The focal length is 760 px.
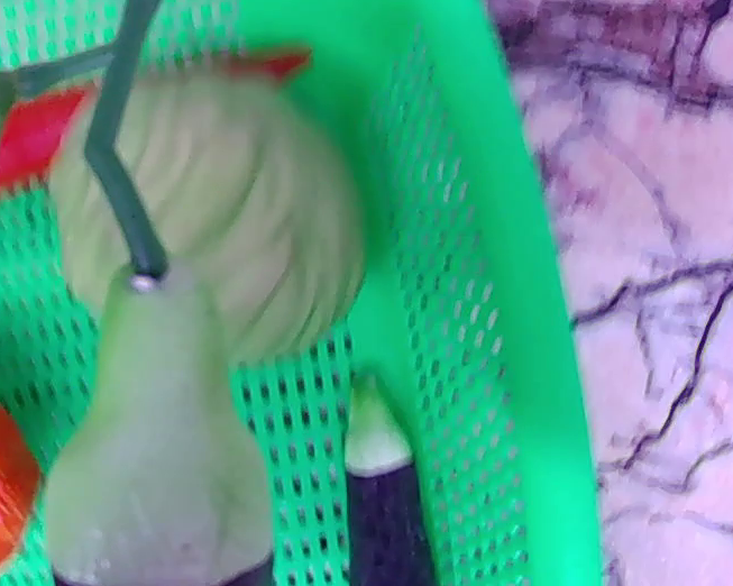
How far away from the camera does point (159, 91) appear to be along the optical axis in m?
0.22

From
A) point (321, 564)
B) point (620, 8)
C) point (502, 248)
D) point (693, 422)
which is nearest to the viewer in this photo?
point (502, 248)

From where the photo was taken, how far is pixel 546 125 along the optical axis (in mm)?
306

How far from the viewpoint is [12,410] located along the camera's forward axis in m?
0.26

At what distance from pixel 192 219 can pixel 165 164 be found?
0.02 metres

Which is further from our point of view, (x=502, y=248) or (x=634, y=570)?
(x=634, y=570)

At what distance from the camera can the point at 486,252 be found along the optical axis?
0.660ft

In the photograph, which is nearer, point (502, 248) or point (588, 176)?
point (502, 248)

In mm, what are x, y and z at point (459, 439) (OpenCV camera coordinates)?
(31, 45, 235)

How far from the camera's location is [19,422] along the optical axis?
25.8cm

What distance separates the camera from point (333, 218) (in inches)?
9.03

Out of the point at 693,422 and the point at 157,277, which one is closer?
the point at 157,277

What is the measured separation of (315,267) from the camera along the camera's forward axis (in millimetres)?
224

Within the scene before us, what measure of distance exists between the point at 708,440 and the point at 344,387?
0.531 ft

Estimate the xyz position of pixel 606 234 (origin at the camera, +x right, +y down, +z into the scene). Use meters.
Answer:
(0.102, -0.024, 0.300)

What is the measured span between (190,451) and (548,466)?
128 mm

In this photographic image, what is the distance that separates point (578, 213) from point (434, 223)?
9.7 cm

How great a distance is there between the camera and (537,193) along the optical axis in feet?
0.64

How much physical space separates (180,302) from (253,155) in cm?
13.2

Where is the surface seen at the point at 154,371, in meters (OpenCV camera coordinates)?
(-0.024, 0.009, 0.084)

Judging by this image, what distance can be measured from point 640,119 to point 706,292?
0.08 m

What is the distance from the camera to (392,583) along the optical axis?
236 mm

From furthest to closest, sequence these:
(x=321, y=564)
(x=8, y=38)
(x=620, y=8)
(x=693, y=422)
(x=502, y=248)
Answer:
(x=620, y=8) → (x=693, y=422) → (x=321, y=564) → (x=8, y=38) → (x=502, y=248)
